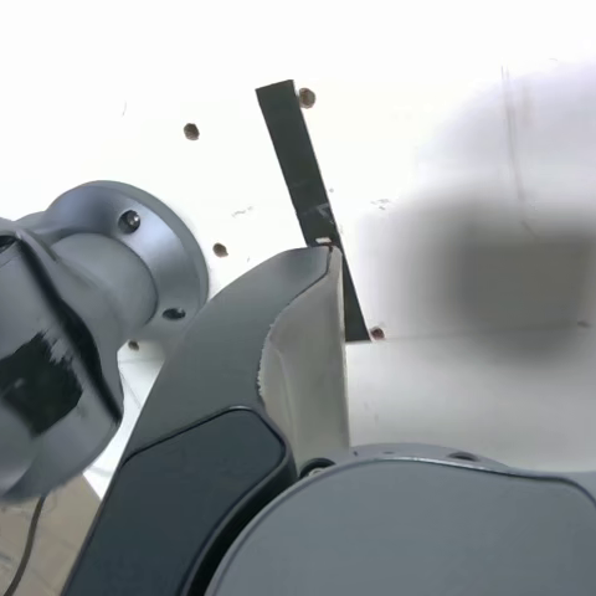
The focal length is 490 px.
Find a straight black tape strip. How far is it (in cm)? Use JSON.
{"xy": [303, 174], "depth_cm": 24.8}
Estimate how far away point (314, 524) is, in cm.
5.6
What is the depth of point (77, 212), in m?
0.270
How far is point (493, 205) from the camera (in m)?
0.235
